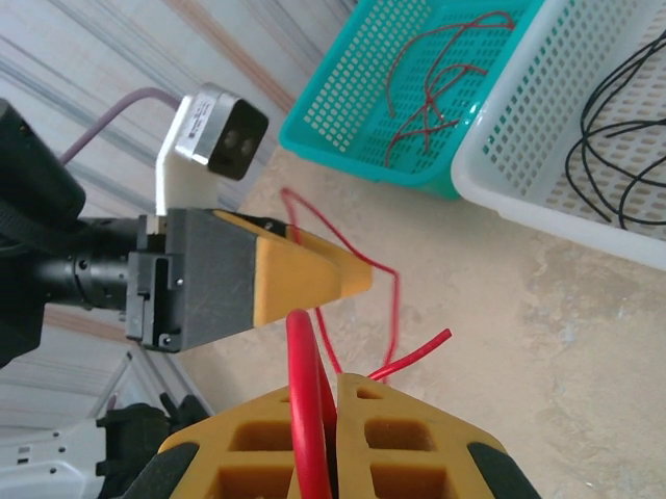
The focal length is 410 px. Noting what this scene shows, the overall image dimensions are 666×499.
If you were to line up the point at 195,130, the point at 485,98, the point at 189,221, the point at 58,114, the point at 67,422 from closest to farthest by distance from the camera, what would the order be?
the point at 189,221 → the point at 195,130 → the point at 485,98 → the point at 58,114 → the point at 67,422

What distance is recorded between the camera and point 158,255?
0.583 feet

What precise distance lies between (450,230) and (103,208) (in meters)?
0.527

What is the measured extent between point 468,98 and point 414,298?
25.8 centimetres

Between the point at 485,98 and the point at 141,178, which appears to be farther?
the point at 141,178

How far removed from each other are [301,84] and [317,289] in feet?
2.311

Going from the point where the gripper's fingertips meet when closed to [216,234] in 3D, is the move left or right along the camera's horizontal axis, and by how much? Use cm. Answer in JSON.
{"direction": "left", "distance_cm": 4.6}

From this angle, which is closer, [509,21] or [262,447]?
[262,447]

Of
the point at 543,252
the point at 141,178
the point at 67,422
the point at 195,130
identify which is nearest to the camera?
the point at 195,130

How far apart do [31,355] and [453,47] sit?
0.789 metres

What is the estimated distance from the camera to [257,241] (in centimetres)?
15.9

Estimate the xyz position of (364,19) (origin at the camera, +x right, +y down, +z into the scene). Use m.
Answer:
(0.046, -0.306, 0.547)

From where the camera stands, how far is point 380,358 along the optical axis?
44.0 centimetres

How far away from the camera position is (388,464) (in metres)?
0.059

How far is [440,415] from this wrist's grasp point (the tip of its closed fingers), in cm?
2.9

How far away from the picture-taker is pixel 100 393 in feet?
2.437

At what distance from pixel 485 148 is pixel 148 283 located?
0.297 m

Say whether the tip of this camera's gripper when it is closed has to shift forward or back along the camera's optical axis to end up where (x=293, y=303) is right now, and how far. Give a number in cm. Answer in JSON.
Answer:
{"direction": "forward", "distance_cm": 7.0}

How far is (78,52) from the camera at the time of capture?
556 millimetres

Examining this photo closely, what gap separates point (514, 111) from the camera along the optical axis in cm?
36.4

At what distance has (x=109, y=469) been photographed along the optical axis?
396 mm

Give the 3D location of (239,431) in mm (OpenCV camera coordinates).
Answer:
(-15, 32, 70)

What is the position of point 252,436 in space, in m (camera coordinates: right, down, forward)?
(-0.014, 0.034, 0.073)

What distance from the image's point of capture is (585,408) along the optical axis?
317mm

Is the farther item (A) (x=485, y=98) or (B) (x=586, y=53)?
(B) (x=586, y=53)

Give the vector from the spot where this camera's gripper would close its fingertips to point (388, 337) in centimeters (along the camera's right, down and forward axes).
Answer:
(6.2, 6.4, 35.0)

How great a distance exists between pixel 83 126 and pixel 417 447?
0.670 meters
